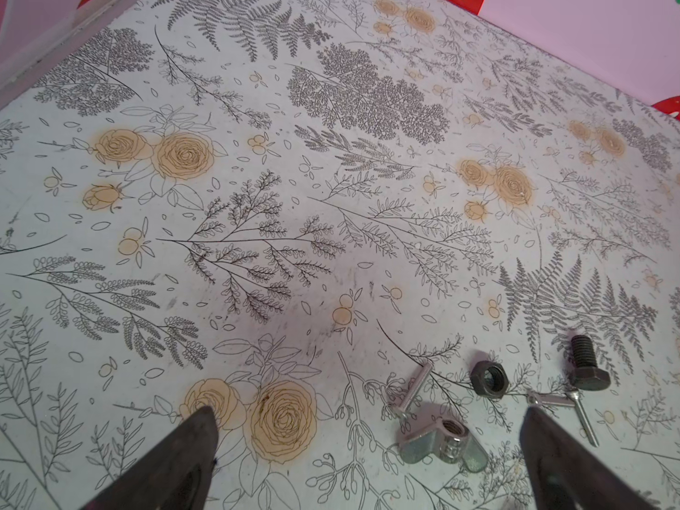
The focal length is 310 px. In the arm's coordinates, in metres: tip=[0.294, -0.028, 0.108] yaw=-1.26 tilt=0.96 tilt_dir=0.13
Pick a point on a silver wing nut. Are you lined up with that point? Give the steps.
Silver wing nut: at (439, 440)
Where the gripper would land if lowered straight down: (330, 415)
Gap right in the picture ~ 0.061 m
Gap up in the picture ~ -0.012 m
Picture right, in the arm's axes = (cos(yaw), sin(yaw)) = (cos(-1.26), sin(-1.26)) = (0.306, -0.952)
Picture up, in the arm's axes = (-sin(yaw), cos(yaw)) = (0.952, 0.306)
Move = gap right * picture right + gap up * picture up = 0.061 * (0.306, -0.952) + (-0.012) * (0.952, 0.306) = (0.007, -0.062) m
New position = tip + move = (0.294, -0.028) + (0.007, -0.062) = (0.301, -0.090) m
Length of the move = sqrt(0.007**2 + (-0.062)**2) = 0.062 m
Lined up (within 0.02 m)? 0.062 >= 0.02, so no
